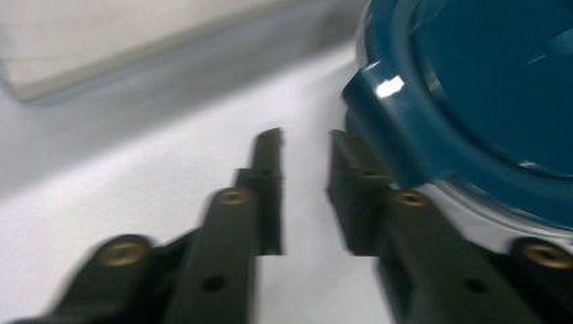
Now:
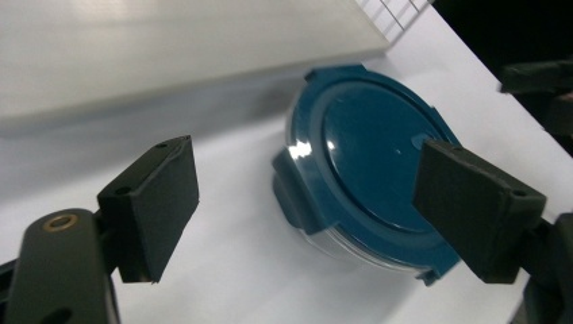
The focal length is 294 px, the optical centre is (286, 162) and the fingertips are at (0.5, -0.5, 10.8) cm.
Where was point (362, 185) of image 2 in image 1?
[481, 113]
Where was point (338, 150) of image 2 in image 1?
[438, 66]
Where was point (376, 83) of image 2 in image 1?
out of view
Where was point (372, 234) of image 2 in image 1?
[503, 184]
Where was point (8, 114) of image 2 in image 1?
[36, 78]
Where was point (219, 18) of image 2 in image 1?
out of view
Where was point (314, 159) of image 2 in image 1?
[403, 84]
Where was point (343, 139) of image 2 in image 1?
[444, 50]
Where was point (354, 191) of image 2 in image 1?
[468, 120]
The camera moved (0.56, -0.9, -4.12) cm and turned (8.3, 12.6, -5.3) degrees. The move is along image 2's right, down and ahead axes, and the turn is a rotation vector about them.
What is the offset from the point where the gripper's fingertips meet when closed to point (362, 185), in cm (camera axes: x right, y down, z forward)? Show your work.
In image 1: (481, 113)
Lens distortion: small
Without the rotation = (481, 113) rotated by (-8.3, -12.6, 5.3) degrees = (399, 172)
Shift in x = 399 - 362 = 37 px
Pixels from centre = 399 - 286 = 113 px
Depth = (focal length · move right - pixels from centre · move ahead) / shift = (294 · 0.56 - 113 · (-4.12)) / 37 = (164.64 - (-465.56)) / 37 = 630.2 / 37 = 17.0 cm
Right of the camera = (x - centre x) · depth / focal length = (362 - 286) · 17.0 / 294 = 4.4 cm
Down from the camera = (y - centre y) · depth / focal length = (185 - 162) · 17.0 / 294 = 1.3 cm
Offset = (right, down, depth) - fingertips = (4.4, 1.3, 17.0) - (0.5, -0.5, 10.8) = (3.9, 1.8, 6.2) cm
Would closing now pinch that exact spot? no
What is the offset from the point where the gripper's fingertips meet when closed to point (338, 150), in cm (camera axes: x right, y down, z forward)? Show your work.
In image 1: (438, 66)
Lens distortion: small
Without the rotation = (438, 66) rotated by (-8.3, -12.6, 5.3) degrees = (365, 127)
Shift in x = 365 - 338 = 27 px
Pixels from centre = 365 - 286 = 79 px
Depth = (focal length · move right - pixels from centre · move ahead) / shift = (294 · 0.56 - 79 · (-4.12)) / 27 = (164.64 - (-325.48)) / 27 = 490.12 / 27 = 18.2 cm
Right of the camera = (x - centre x) · depth / focal length = (338 - 286) · 18.2 / 294 = 3.2 cm
Down from the camera = (y - centre y) · depth / focal length = (150 - 162) · 18.2 / 294 = -0.7 cm
Offset = (right, down, depth) - fingertips = (3.2, -0.7, 18.2) - (0.5, -0.5, 10.8) = (2.7, -0.2, 7.4) cm
Would closing now pinch that exact spot? no
